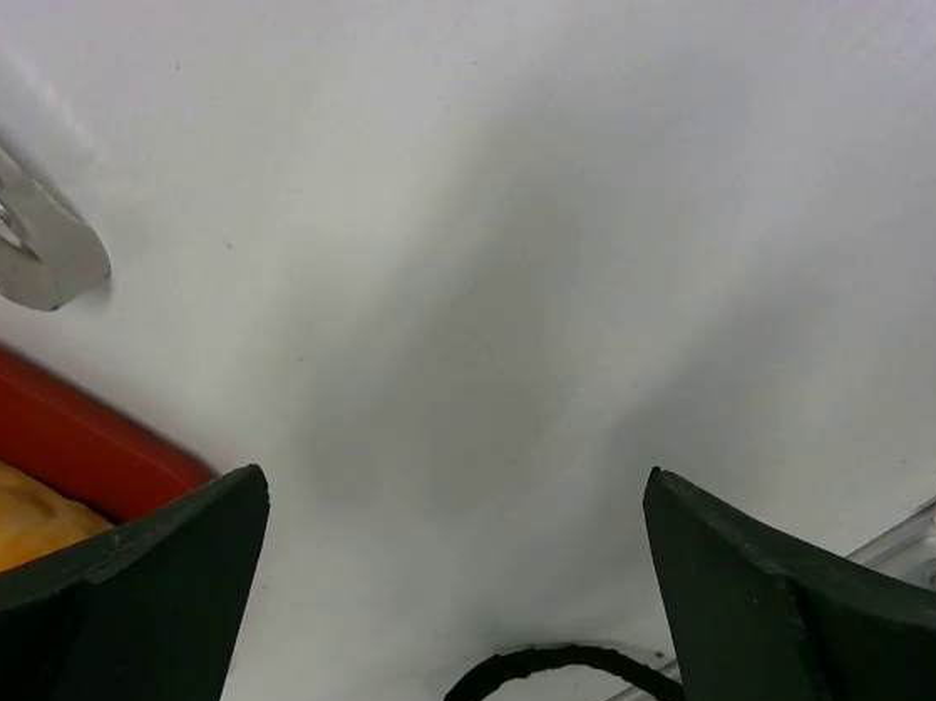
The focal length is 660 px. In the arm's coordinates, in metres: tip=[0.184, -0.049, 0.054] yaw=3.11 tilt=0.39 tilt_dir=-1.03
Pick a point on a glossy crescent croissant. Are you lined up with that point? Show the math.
Glossy crescent croissant: pixel (2, 519)
Spot straight below the gripper: (499, 373)
Error right in the image ≈ -0.178 m
Error up in the image ≈ -0.065 m
Image right, in the arm's axes = (cos(yaw), sin(yaw)) = (cos(3.11), sin(3.11)) = (-1.000, 0.032)
Image up, in the arm's axes = (-sin(yaw), cos(yaw)) = (-0.032, -1.000)
Move = error right × image right + error up × image up = -0.178 × (-1.000, 0.032) + (-0.065) × (-0.032, -1.000) = (0.180, 0.059) m
Target = tip + move = (0.184, -0.049) + (0.180, 0.059) = (0.364, 0.010) m
Distance to move = √(0.180² + 0.059²) = 0.189 m
Lined up (within 0.02 m)? 0.189 ≥ 0.02, so no
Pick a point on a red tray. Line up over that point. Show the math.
Red tray: pixel (2, 402)
Spot straight below the gripper: (499, 373)
Error right in the image ≈ -0.180 m
Error up in the image ≈ -0.028 m
Image right, in the arm's axes = (cos(yaw), sin(yaw)) = (cos(3.11), sin(3.11)) = (-1.000, 0.032)
Image up, in the arm's axes = (-sin(yaw), cos(yaw)) = (-0.032, -1.000)
Move = error right × image right + error up × image up = -0.180 × (-1.000, 0.032) + (-0.028) × (-0.032, -1.000) = (0.181, 0.022) m
Target = tip + move = (0.184, -0.049) + (0.181, 0.022) = (0.365, -0.027) m
Distance to move = √(0.181² + 0.022²) = 0.182 m
Lined up before the move (within 0.02 m)? 0.182 ≥ 0.02, so no
